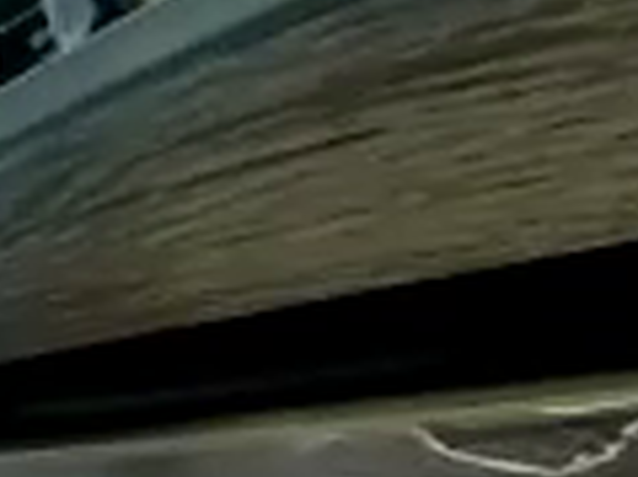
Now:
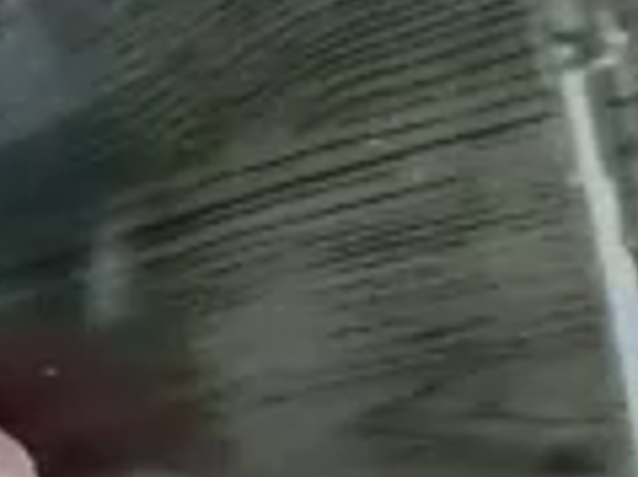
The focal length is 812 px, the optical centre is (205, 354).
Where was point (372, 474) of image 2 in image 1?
out of view
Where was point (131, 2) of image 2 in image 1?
out of view
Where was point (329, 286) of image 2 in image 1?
out of view
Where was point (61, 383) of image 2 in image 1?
out of view
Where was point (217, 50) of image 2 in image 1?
out of view
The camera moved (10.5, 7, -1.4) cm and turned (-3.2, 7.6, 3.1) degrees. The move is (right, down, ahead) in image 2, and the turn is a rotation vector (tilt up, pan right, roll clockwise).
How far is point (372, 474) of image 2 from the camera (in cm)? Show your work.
Same point in image 1: out of view, so can't triangulate
Estimated depth: about 18.1 cm
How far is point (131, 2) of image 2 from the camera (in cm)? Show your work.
Same point in image 1: out of view, so can't triangulate
Estimated depth: about 14.5 cm
